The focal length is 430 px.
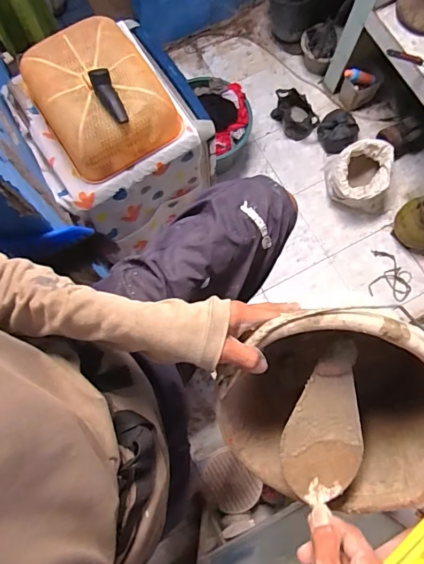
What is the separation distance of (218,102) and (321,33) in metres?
0.779

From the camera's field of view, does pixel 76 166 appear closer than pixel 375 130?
Yes

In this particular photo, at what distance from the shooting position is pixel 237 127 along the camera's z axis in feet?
7.545

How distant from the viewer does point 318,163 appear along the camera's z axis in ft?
8.136

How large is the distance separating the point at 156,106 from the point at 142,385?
93.1 centimetres

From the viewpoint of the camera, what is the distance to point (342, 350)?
43.5 cm

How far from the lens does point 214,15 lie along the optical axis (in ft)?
8.210

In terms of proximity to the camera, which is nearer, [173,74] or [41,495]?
[41,495]

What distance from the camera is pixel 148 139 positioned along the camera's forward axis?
119.4cm

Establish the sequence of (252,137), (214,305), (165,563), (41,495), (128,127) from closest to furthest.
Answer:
(41,495) < (214,305) < (128,127) < (165,563) < (252,137)

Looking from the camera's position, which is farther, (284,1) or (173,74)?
(284,1)

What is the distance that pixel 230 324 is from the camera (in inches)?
15.47

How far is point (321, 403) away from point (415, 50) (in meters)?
2.110

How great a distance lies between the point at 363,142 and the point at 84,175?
1.502m

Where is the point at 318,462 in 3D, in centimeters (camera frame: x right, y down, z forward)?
(10.9, 18.6, 44.2)

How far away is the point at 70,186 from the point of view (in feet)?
4.009

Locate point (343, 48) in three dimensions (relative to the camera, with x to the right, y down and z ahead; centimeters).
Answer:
(73.0, -130.3, 239.2)

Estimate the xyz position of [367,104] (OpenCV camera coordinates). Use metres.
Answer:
(0.923, -1.053, 2.549)

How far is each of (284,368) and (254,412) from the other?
7.5 cm

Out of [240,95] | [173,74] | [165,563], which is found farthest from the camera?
[240,95]

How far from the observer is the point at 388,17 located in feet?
6.697

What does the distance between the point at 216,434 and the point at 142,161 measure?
0.959 metres

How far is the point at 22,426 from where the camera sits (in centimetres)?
28.5
